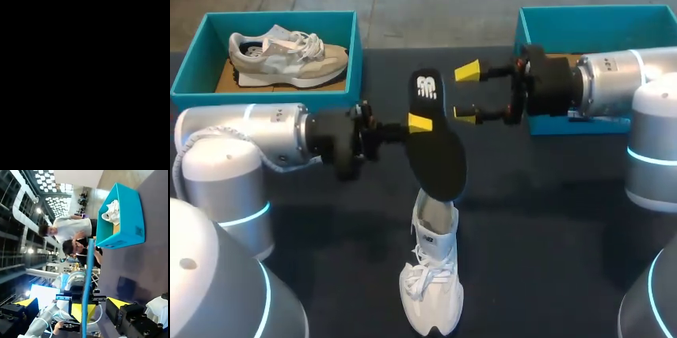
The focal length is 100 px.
The z-distance from the camera to the spot at [56, 264] is 7.15 meters.
The distance between the lens and the spot at [102, 227] is 0.72 meters.
The spot at [147, 271] sits 0.32 meters from the camera.
The spot at [65, 230] appears at a camera distance of 1.42 meters.
In this image, the depth of the spot at [9, 259] is roughly 4.54 meters.
The z-distance from the camera to the spot at [50, 223] is 7.73 meters.
